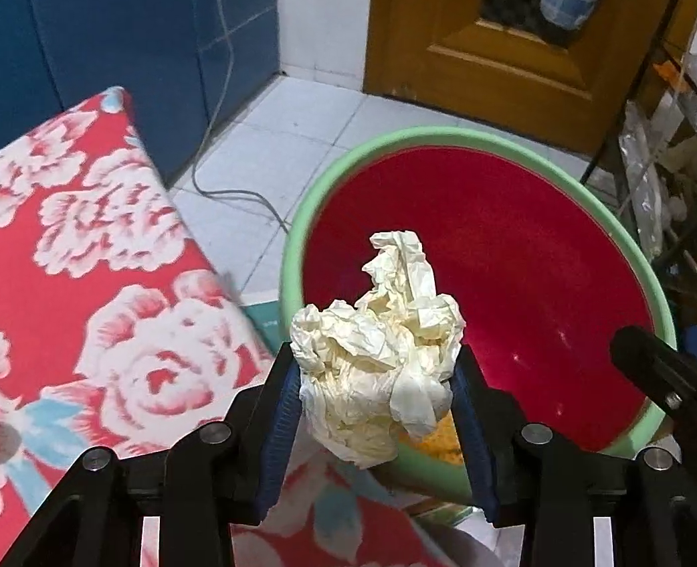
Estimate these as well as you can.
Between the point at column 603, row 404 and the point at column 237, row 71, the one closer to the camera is the point at column 603, row 404.
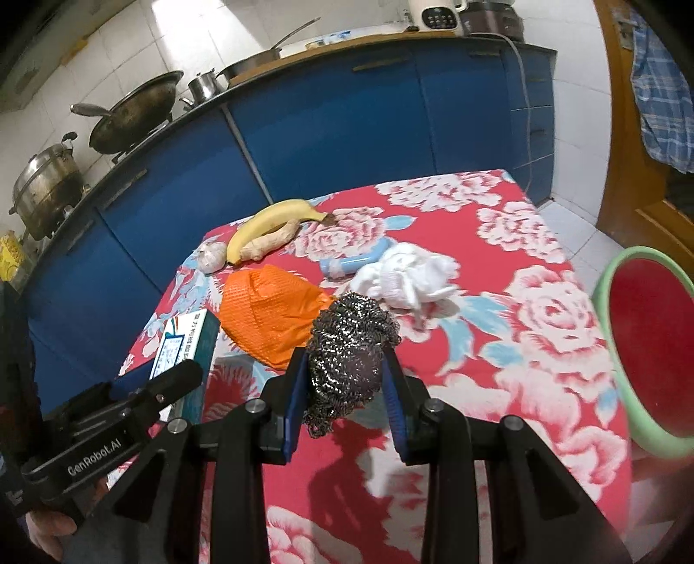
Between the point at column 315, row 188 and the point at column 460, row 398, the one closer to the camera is the point at column 460, row 398.
